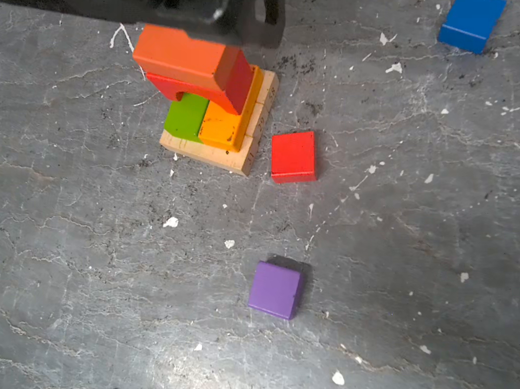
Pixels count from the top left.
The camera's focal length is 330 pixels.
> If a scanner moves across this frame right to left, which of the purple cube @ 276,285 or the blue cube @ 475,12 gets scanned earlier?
the blue cube
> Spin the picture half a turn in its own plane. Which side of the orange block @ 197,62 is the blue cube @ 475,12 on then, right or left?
left
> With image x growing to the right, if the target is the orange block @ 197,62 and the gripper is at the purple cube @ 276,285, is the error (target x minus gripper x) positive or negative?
negative
